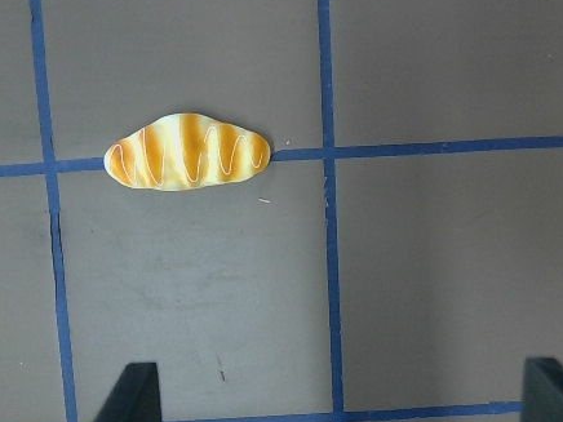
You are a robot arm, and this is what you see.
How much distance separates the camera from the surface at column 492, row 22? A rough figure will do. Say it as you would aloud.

fifty-one centimetres

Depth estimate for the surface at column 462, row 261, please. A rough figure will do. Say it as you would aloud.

fifty-three centimetres

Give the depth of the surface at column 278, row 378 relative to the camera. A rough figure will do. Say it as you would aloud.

fifty-four centimetres

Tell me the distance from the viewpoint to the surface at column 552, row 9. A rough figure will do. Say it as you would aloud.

fifty-one centimetres

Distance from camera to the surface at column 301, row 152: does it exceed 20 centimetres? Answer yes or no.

yes

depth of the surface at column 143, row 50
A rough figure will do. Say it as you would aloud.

fifty-two centimetres

